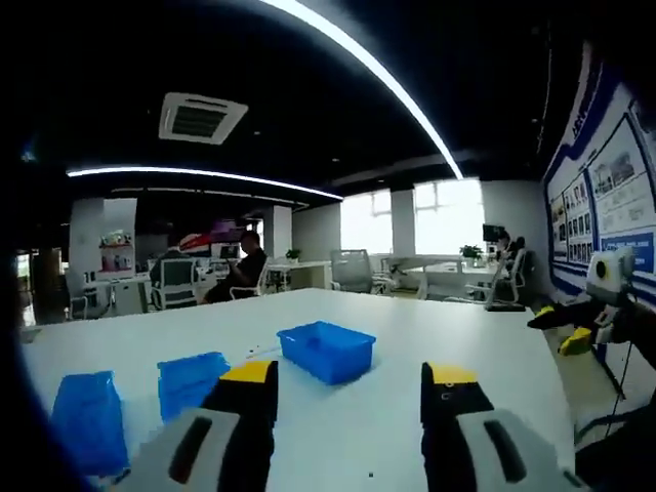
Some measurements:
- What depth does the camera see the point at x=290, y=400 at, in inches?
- The depth is 10.6 inches.
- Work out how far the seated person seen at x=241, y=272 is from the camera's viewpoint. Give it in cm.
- Approximately 219.3 centimeters.
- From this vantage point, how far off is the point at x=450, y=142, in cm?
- About 276.9 centimeters from the camera.
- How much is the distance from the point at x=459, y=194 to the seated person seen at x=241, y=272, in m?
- It's about 4.495 meters.
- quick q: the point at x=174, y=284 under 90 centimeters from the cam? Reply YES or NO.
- NO
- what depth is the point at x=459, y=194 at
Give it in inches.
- Estimated at 161.6 inches.
